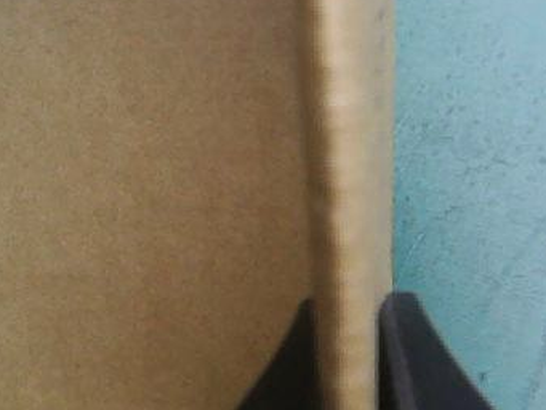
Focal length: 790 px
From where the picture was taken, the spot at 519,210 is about 0.361 meters away.
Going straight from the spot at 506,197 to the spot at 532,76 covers 0.061 meters.
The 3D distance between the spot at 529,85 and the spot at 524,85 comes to 0.002 meters.
